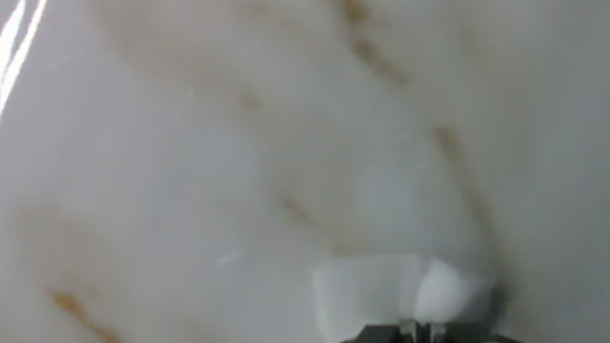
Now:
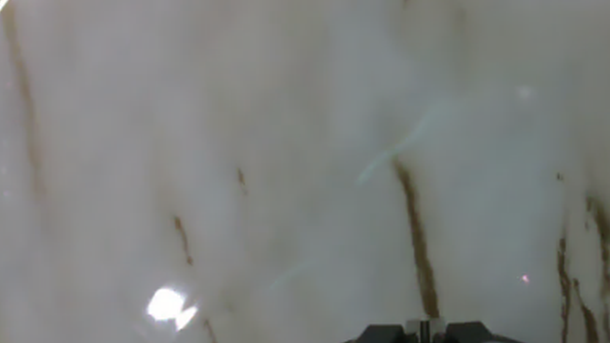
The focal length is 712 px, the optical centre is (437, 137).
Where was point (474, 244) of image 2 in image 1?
out of view
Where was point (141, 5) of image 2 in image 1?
[580, 91]
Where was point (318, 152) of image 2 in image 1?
out of view
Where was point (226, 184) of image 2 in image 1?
out of view
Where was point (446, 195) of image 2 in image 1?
out of view
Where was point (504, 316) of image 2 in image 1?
out of view
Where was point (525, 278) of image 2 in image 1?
out of view
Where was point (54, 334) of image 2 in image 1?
out of view
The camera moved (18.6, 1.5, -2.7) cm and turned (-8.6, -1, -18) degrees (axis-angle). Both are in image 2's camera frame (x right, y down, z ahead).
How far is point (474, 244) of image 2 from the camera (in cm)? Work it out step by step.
Match in image 1: out of view, so can't triangulate
Depth ≈ 28.7 cm
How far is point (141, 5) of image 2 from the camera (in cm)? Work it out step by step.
Match in image 1: (580, 91)
Lens distortion: small
With the camera's turn undone = (580, 91) rotated by (8.6, 1, 18) degrees = (619, 33)
Shift in x = 619 − 141 = 478 px
Pixels from centre = 619 − 437 = 182 px
Depth = (focal length × move right − pixels from centre × move ahead) ÷ shift = (712 × 18.6 − 182 × (-2.7)) ÷ 478 = (13243.2 − (-491.4)) ÷ 478 = 13734.6 ÷ 478 = 28.7 cm
